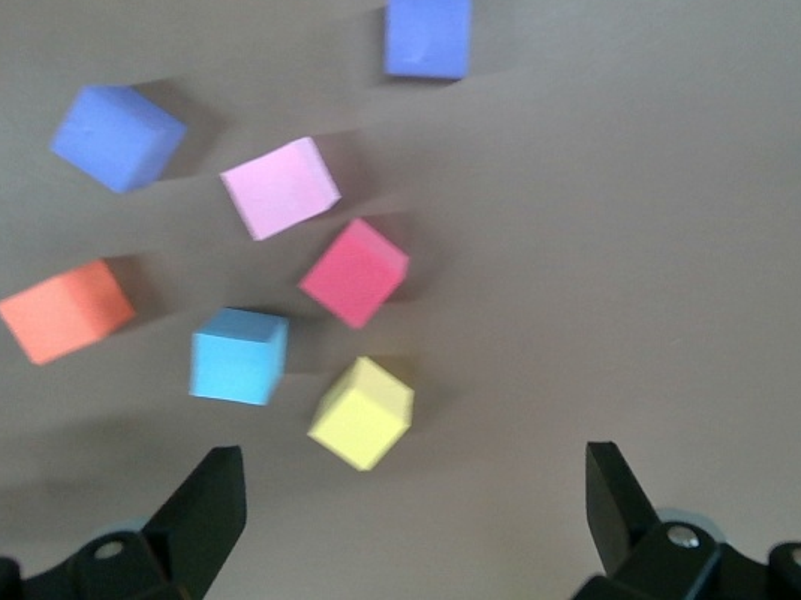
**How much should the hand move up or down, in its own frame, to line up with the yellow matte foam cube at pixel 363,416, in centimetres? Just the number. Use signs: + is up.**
-12.9

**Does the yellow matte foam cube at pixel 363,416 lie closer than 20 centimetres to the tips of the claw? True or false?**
false

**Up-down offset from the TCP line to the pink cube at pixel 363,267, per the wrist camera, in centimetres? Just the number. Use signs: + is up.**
+0.5

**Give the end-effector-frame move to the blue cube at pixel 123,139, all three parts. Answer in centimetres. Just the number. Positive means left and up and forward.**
(+24.0, +10.6, +29.4)

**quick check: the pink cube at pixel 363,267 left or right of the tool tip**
left

